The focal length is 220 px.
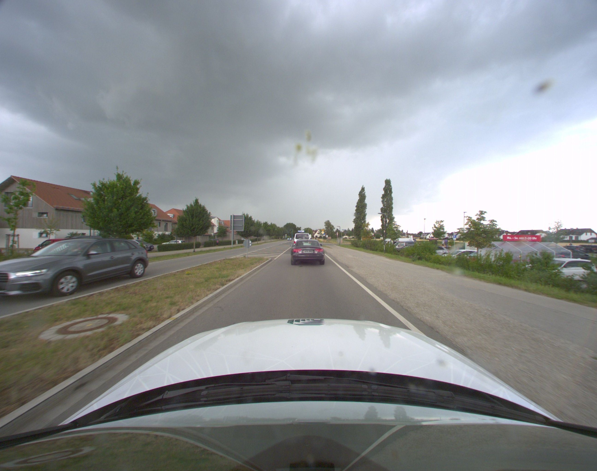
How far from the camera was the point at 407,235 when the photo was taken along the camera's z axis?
51.2 m

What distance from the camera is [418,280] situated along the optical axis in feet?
27.3

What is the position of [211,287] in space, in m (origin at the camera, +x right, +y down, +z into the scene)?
(-2.58, 1.49, 6.32)

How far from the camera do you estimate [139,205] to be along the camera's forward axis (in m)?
17.1

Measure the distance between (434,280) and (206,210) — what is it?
1090 inches

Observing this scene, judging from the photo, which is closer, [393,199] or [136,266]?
[136,266]

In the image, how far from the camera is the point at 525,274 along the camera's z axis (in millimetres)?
10895

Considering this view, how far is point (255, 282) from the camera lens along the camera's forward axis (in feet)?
24.3

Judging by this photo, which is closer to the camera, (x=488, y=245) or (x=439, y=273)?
(x=439, y=273)

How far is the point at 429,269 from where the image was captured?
1147cm

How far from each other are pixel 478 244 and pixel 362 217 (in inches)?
1664

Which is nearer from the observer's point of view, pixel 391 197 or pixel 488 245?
pixel 488 245

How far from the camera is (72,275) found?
246 inches

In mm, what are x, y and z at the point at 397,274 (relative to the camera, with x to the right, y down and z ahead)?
(4122, 1722, 9723)

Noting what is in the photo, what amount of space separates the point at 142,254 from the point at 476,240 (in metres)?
20.5

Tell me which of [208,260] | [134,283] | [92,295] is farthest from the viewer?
[208,260]

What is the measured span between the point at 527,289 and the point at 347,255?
12.6 metres

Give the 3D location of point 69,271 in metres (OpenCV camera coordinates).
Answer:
(-6.48, 1.02, 6.21)

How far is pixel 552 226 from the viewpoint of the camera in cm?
2916

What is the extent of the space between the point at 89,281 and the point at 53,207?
123 feet

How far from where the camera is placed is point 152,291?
610 centimetres

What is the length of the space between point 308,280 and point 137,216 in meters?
16.3

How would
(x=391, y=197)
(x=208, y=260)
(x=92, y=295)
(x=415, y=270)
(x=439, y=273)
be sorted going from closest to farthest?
(x=92, y=295) → (x=439, y=273) → (x=415, y=270) → (x=208, y=260) → (x=391, y=197)
